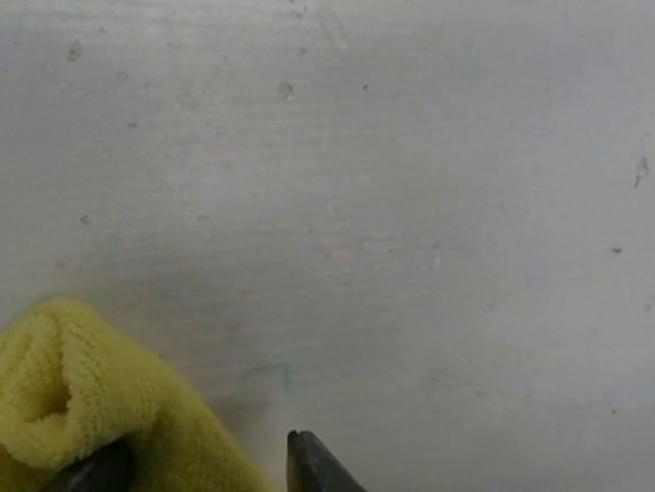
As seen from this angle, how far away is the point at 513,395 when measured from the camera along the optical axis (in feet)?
0.63

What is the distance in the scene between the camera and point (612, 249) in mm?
193

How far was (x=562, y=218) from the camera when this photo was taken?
0.603 ft

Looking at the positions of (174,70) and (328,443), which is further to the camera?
(328,443)

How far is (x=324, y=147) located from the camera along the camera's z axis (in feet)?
0.51

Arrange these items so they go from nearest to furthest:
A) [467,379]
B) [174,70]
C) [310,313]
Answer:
[174,70] < [310,313] < [467,379]

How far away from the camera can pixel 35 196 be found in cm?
13.2

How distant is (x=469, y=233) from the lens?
0.570 feet

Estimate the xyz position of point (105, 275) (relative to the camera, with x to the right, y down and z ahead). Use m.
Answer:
(-0.045, 0.006, 0.141)

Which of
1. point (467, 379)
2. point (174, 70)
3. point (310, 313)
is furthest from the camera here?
point (467, 379)

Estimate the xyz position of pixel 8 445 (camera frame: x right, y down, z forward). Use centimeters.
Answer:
(-5.9, 3.7, 12.4)

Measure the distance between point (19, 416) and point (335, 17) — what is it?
10.0cm

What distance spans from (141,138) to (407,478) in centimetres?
10.9

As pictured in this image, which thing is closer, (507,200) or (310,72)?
(310,72)

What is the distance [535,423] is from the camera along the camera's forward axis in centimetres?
19.7

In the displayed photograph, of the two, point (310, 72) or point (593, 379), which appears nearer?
point (310, 72)

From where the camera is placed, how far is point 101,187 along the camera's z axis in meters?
0.14

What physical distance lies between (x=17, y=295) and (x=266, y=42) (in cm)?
7.0

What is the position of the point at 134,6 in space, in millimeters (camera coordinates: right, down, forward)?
(-36, -44, 133)

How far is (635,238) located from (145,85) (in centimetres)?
13.1

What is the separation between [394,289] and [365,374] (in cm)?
2.1

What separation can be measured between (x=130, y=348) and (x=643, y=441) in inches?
6.19

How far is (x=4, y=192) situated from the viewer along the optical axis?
13.0cm
